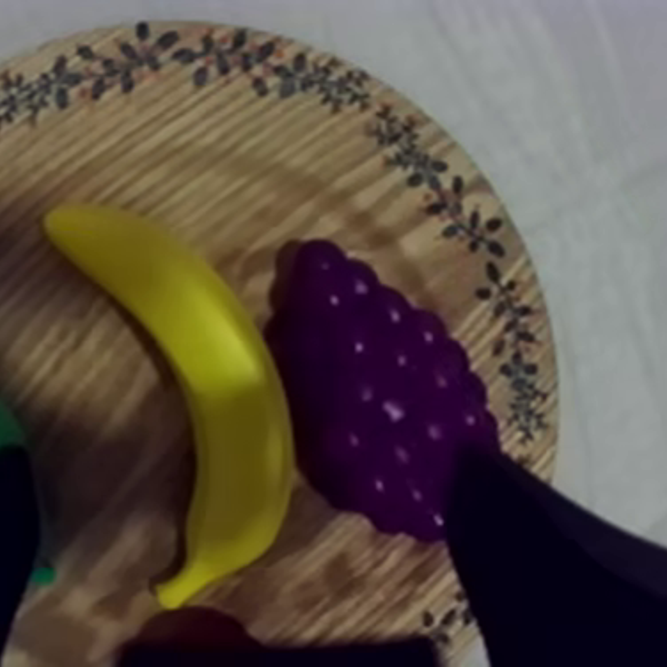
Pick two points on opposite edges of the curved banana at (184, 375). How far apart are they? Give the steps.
True size ≈ 13.9 cm
Edges: (136, 214), (242, 566)
Size in the image = √((242 − 136)² + (566 − 214)²) = 368 px
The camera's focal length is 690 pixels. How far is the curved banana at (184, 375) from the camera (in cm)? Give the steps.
Distance from the camera = focal length × true size ÷ size in the image = 690 × 13.9 ÷ 368 = 26.1 cm
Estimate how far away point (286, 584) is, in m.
0.276
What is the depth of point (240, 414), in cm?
24.7
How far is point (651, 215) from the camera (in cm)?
31.5
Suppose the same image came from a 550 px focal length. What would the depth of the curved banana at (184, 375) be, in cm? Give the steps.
Distance from the camera = focal length × true size ÷ size in the image = 550 × 13.9 ÷ 368 = 20.8 cm
